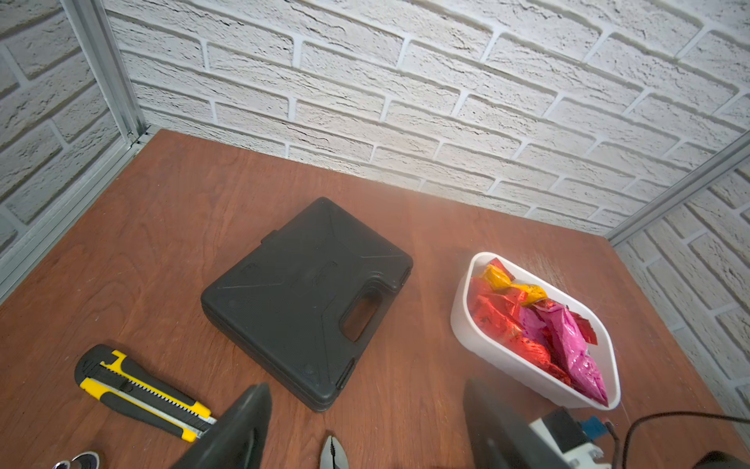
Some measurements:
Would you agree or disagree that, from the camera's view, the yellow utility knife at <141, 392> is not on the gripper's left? disagree
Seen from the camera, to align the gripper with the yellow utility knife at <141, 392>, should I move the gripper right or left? left
